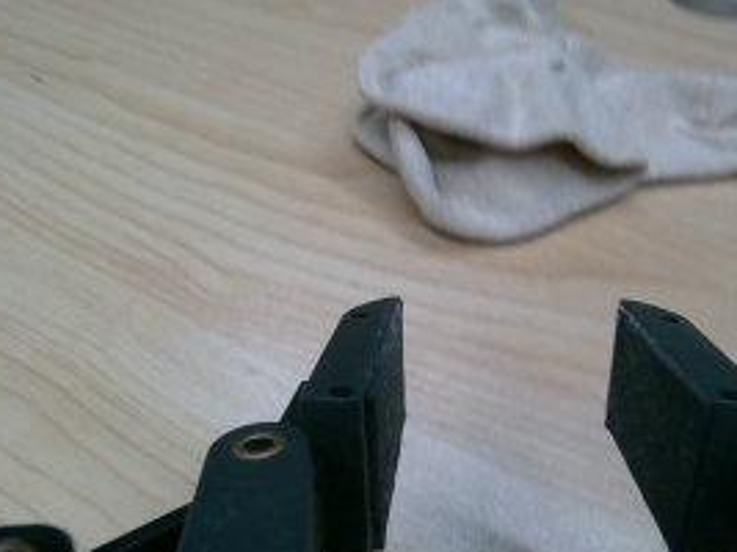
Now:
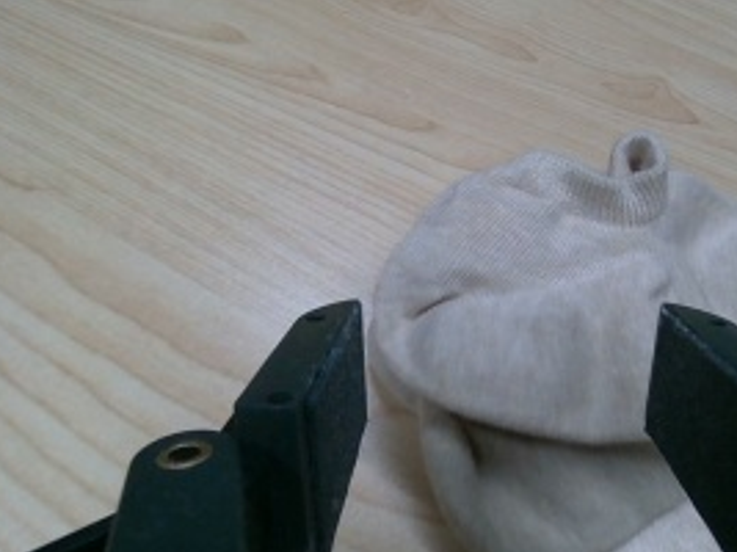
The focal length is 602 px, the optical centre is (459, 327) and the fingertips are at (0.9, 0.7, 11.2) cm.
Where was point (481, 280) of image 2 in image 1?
[429, 56]
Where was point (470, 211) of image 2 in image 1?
[422, 18]
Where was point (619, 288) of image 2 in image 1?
[528, 65]
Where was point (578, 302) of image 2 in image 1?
[499, 70]
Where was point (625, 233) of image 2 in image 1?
[530, 38]
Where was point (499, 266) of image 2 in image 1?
[443, 48]
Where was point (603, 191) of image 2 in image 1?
[512, 10]
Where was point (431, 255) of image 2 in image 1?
[394, 39]
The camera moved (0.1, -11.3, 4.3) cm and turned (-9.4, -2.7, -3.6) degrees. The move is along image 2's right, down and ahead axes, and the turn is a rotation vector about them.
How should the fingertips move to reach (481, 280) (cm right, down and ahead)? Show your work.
In image 1: (429, 56)
Lens distortion: small
With the camera's turn undone = (429, 56) rotated by (9.4, 2.7, 3.6) degrees = (478, -74)
Disparity in y = -74 − 280 = -354 px
Pixels from centre = -74 − 327 = -401 px
Depth = (focal length × move down − pixels from centre × move ahead) / disparity = (602 × (-11.3) − (-401) × 4.3) / (-354) = (-6802.6 − (-1724.3)) / (-354) = -5078.3 / (-354) = 14.3 cm
Right of the camera = (x − centre x) × depth / focal length = (481 − 459) × 14.3 / 602 = 0.5 cm
Down from the camera = (y − centre y) × depth / focal length = (280 − 327) × 14.3 / 602 = -1.1 cm
From the fingertips = (right, down, depth) − fingertips = (0.5, -1.1, 14.3) − (0.9, 0.7, 11.2) = (-0.4, -1.8, 3.1) cm
Is that point where the fingertips would close? no
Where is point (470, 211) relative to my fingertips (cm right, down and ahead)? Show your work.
In image 1: (422, 18)
Lens distortion: small
With the camera's turn undone = (422, 18) rotated by (9.4, 2.7, 3.6) degrees = (473, -120)
Disparity in y = -120 − 211 = -331 px
Pixels from centre = -120 − 327 = -447 px
Depth = (focal length × move down − pixels from centre × move ahead) / disparity = (602 × (-11.3) − (-447) × 4.3) / (-331) = (-6802.6 − (-1922.1)) / (-331) = -4880.5 / (-331) = 14.7 cm
Right of the camera = (x − centre x) × depth / focal length = (470 − 459) × 14.7 / 602 = 0.3 cm
Down from the camera = (y − centre y) × depth / focal length = (211 − 327) × 14.7 / 602 = -2.8 cm
From the fingertips = (right, down, depth) − fingertips = (0.3, -2.8, 14.7) − (0.9, 0.7, 11.2) = (-0.6, -3.5, 3.5) cm
Is that point where the fingertips would close? no
